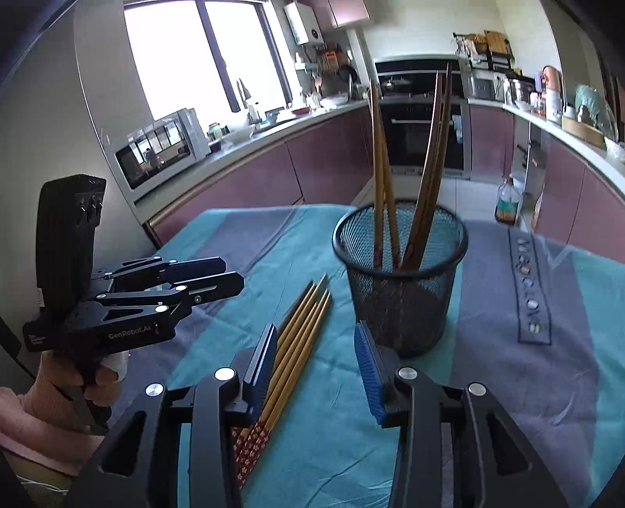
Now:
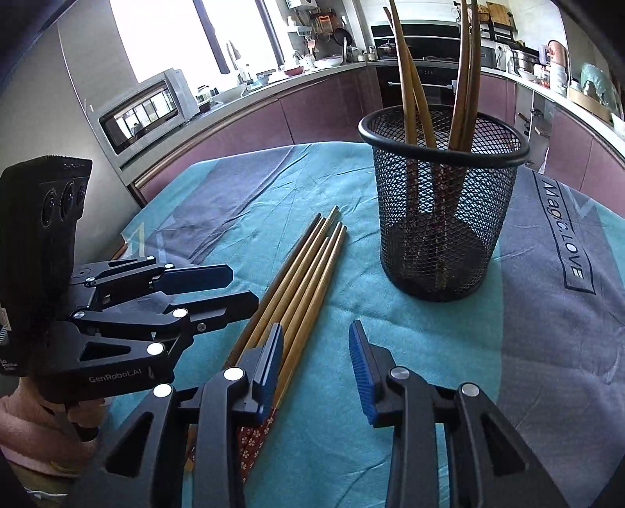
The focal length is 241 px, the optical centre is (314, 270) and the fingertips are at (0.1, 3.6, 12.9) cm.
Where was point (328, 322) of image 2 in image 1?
[312, 372]
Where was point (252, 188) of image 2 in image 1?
[258, 248]
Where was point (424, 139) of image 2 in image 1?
[388, 228]
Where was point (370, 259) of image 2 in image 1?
[348, 323]
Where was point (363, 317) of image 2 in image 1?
[337, 369]
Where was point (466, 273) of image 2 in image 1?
[422, 336]
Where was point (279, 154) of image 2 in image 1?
[282, 214]
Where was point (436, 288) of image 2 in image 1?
[395, 348]
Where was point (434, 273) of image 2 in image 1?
[394, 337]
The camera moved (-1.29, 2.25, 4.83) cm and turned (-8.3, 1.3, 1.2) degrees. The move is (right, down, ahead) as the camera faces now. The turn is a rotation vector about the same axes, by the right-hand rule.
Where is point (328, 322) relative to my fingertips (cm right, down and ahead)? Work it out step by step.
Match in image 1: (312, 372)
Lens distortion: small
Corrected for the turn = (312, 372) rotated by (8.3, -1.3, -1.2) degrees = (308, 333)
Parallax in x = 308 − 328 = -20 px
Pixels from centre = 308 − 314 = -6 px
Depth = (focal length × move right − pixels from centre × move ahead) ÷ parallax = (241 × (-1.29) − (-6) × 4.83) ÷ (-20) = (-310.89 − (-28.98)) ÷ (-20) = -281.91 ÷ (-20) = 14.1 cm
Right of the camera = (x − centre x) × depth ÷ focal length = (328 − 314) × 14.1 ÷ 241 = 0.8 cm
Down from the camera = (y − centre y) × depth ÷ focal length = (322 − 270) × 14.1 ÷ 241 = 3.0 cm
Offset = (right, down, depth) − fingertips = (0.8, 3.0, 14.1) − (0.1, 3.6, 12.9) = (0.7, -0.6, 1.2) cm
Between the fingers? maybe
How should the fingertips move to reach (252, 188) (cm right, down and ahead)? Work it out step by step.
Match in image 1: (258, 248)
Lens distortion: too large to triangulate
Depth by eye ≈ 26.9 cm
Right of the camera ≈ -7.4 cm
Down from the camera ≈ -9.8 cm
Offset = (right, down, depth) − fingertips = (-7.4, -9.8, 26.9) − (0.1, 3.6, 12.9) = (-7.5, -13.4, 14.0) cm
Between the fingers? no
